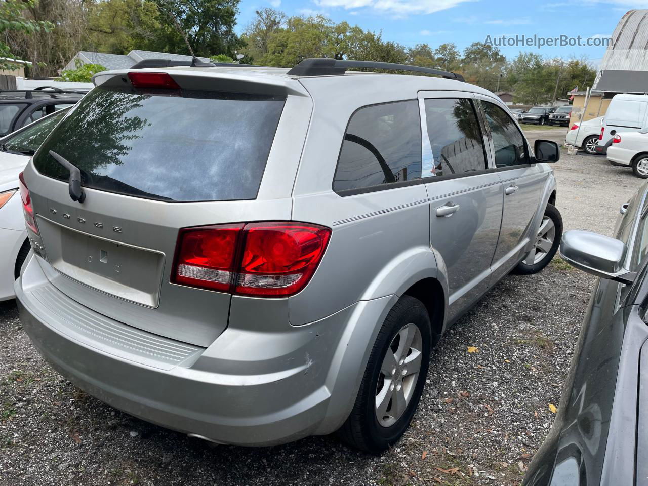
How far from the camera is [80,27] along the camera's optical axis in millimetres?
32812

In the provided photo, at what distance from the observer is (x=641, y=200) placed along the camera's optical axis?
10.9 feet

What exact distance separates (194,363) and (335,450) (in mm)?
1088

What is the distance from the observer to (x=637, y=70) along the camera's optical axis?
26.9 metres

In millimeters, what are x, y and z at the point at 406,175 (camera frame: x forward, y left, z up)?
(2416, -407, 334)

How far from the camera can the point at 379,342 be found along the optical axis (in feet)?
6.99

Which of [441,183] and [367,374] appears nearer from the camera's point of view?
[367,374]

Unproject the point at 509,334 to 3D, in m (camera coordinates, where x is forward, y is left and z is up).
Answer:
(3.78, -1.43, -0.71)

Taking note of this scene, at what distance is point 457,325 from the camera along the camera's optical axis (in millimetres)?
3865

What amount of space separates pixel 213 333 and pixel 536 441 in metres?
1.91

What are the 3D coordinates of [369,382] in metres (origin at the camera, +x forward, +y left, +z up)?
(2.12, -0.20, -0.61)

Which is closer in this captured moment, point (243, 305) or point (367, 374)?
point (243, 305)

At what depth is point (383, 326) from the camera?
216 cm

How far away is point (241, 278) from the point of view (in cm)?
172

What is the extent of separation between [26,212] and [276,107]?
149 centimetres

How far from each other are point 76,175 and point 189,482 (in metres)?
1.45

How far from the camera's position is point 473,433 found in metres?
2.66

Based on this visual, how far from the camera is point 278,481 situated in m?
2.26

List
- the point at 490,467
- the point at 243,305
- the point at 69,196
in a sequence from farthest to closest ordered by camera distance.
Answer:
the point at 490,467 → the point at 69,196 → the point at 243,305

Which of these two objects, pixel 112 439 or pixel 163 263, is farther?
pixel 112 439

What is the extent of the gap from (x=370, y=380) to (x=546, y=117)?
44.4m

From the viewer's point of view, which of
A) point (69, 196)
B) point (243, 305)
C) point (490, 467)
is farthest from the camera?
point (490, 467)

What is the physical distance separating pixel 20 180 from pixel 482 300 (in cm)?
362
